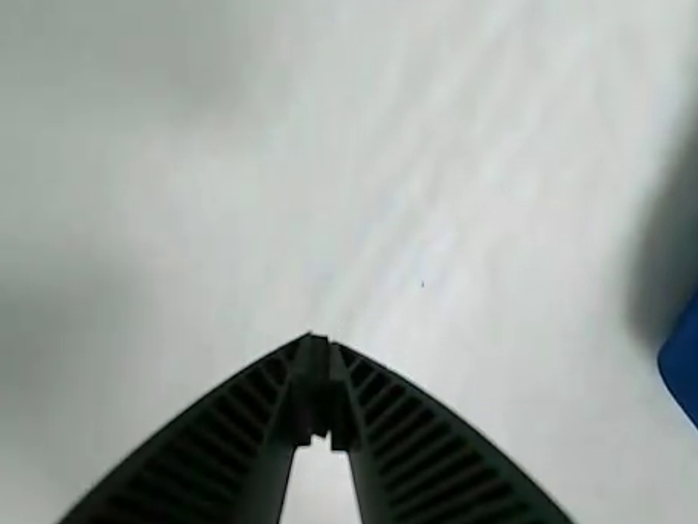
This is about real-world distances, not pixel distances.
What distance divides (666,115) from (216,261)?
0.113m

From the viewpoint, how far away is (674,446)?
190 millimetres

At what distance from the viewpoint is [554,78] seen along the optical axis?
158 millimetres

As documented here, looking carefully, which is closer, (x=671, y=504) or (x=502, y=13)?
(x=502, y=13)

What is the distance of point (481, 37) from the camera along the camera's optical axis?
155 mm

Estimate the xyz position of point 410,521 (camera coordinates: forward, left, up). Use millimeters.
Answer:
(86, -8, -32)

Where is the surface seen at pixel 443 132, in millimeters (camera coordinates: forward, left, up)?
(162, -22, 30)

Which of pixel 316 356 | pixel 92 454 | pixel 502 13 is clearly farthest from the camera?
pixel 92 454

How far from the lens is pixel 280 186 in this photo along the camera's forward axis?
167 mm

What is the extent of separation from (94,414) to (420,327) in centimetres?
9.1

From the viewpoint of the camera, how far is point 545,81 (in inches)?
6.22

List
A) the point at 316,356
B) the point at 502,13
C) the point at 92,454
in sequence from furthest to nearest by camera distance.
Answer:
the point at 92,454, the point at 502,13, the point at 316,356

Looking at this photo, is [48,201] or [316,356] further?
[48,201]

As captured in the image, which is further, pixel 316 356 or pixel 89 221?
pixel 89 221

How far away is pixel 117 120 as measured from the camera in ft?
0.534

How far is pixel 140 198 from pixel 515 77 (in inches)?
3.67

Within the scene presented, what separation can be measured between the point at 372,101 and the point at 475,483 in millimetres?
96

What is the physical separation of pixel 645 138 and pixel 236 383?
11.2 centimetres

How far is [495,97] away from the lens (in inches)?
6.27

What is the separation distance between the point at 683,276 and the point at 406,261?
70mm

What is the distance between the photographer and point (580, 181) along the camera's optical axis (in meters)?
0.166

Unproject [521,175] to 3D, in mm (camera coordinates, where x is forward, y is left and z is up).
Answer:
(165, -41, 21)

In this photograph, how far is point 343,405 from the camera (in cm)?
11.6
